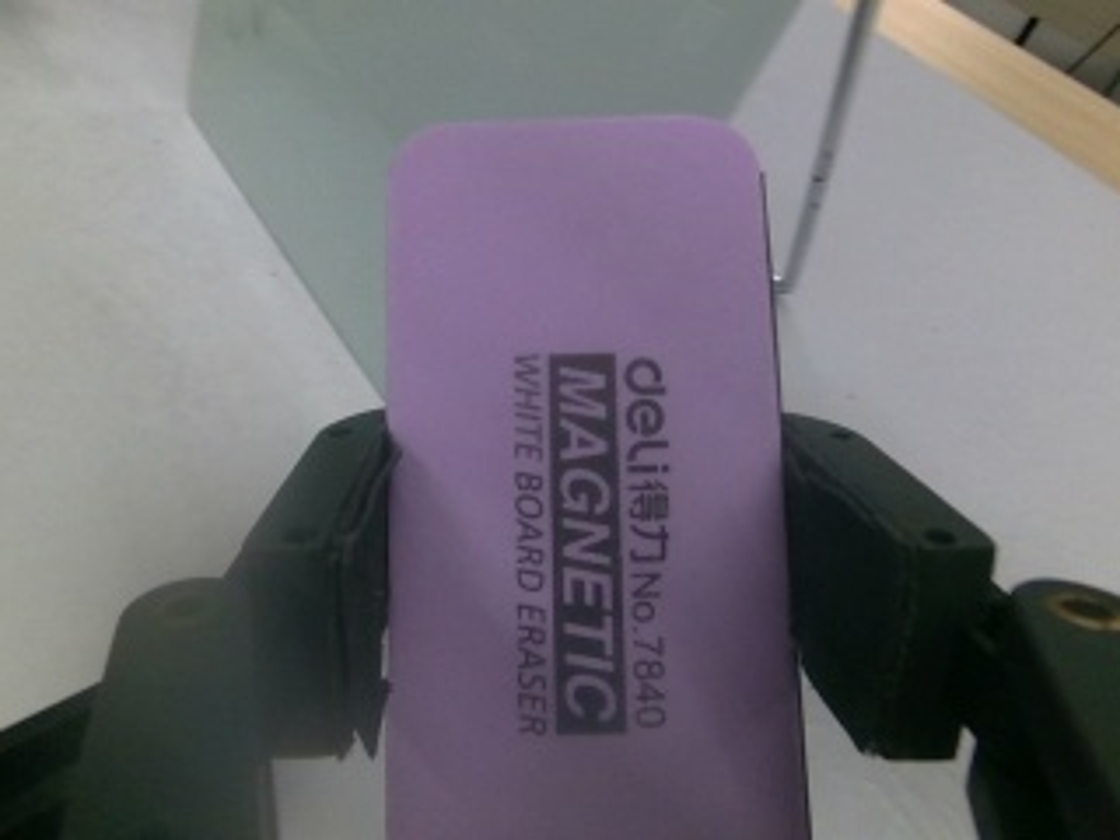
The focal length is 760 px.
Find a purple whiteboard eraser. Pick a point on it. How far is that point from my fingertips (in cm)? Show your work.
Where the fingertips would meet: pixel (573, 463), depth ≈ 11.2 cm
Purple whiteboard eraser: pixel (593, 708), depth ≈ 8.0 cm
Ahead = object depth - fingertip depth = 8.0 - 11.2 = -3.2 cm
Right of the fingertips ≈ 0.0 cm
Down from the fingertips ≈ 2.4 cm
Total distance = sqrt(ahead^2 + right^2 + down^2) = sqrt((-3.2)^2 + 0.0^2 + 2.4^2) = 4.0 cm
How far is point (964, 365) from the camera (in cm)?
26.1
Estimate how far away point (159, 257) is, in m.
0.259
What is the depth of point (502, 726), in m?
0.080
